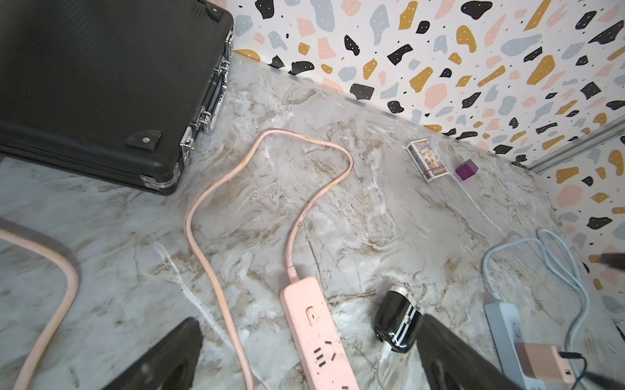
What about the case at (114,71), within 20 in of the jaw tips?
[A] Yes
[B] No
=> A
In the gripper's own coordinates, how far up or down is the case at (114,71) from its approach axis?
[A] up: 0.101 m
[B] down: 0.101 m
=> A
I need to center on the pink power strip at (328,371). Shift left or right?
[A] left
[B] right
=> B
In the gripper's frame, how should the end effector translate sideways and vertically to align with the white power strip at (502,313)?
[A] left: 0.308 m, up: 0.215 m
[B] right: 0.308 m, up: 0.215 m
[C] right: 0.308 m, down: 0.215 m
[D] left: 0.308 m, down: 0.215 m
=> C
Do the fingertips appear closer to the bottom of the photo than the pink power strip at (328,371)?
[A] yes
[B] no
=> B
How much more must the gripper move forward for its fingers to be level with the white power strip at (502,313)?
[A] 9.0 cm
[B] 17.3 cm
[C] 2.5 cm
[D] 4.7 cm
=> B
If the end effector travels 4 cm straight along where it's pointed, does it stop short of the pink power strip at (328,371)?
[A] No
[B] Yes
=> B
